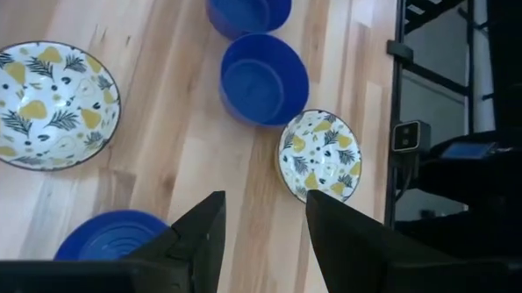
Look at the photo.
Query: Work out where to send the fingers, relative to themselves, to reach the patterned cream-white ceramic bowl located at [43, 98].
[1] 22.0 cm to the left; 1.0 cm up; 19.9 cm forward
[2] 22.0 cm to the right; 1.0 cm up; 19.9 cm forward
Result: [1] 22.0 cm to the left; 1.0 cm up; 19.9 cm forward
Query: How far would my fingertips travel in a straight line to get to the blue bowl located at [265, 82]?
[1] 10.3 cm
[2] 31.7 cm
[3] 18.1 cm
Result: [2] 31.7 cm
